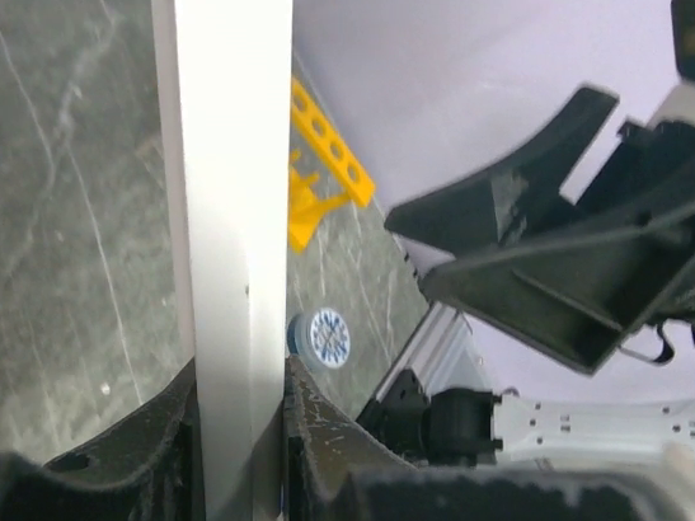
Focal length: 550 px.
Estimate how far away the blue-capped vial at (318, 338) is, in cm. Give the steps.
True span ≈ 6.1 cm
Edge pixels: (318, 309), (318, 371)
Span in the image = 371 - 309 = 62 px
Distance = focal length * true span / span in the image = 550 * 6.1 / 62 = 54.1 cm
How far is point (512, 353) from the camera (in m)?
0.864
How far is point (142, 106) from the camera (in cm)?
53.8
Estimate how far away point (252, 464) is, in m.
0.104
